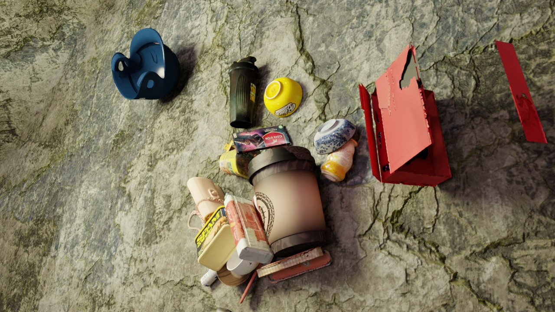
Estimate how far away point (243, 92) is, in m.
1.196
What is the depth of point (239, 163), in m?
1.105
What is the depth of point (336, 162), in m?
0.922
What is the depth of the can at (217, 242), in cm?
103.6
